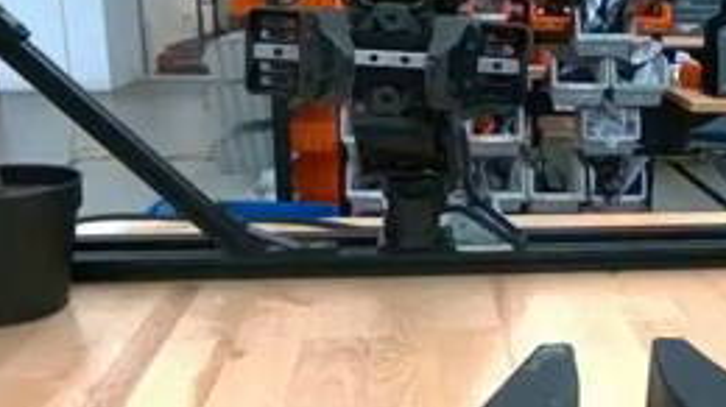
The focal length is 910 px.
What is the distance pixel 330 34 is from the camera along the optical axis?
0.564 m

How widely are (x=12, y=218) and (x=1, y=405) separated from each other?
0.159 m

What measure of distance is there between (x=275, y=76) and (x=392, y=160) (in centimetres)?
17.3

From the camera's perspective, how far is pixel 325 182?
2901 millimetres

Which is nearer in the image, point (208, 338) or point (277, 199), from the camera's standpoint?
point (208, 338)

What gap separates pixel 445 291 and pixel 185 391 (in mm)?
236

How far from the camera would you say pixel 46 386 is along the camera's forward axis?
0.592 metres

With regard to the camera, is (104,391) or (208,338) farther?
(208,338)

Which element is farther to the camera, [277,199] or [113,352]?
[277,199]

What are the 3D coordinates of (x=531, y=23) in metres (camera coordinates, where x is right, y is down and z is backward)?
(0.454, -0.478, -2.359)

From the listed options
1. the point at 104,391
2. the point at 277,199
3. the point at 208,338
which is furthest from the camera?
the point at 277,199

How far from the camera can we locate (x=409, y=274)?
0.771m

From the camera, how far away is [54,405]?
0.566 m

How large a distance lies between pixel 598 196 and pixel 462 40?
6.390 ft

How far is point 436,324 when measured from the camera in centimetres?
66.2

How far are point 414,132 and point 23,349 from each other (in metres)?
0.321

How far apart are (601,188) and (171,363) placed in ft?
6.543

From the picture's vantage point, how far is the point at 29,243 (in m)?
0.693

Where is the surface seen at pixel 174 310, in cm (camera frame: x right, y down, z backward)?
(-13.8, 8.2, -71.3)

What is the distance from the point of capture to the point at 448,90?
1.914ft

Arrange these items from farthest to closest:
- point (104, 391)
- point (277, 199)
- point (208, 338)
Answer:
point (277, 199), point (208, 338), point (104, 391)

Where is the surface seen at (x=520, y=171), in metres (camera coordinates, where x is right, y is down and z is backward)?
(0.440, -0.088, -2.442)

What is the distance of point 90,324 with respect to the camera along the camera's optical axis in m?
0.695
